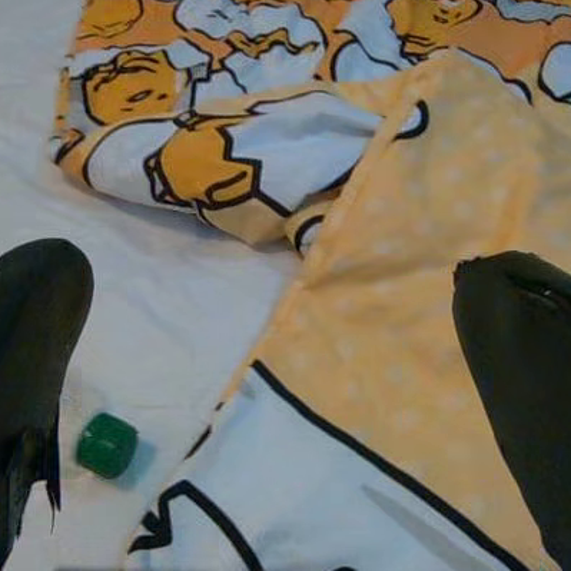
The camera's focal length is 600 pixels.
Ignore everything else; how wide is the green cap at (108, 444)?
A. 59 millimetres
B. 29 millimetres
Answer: B
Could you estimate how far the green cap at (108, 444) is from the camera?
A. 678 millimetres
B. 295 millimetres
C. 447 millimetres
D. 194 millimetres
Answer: B
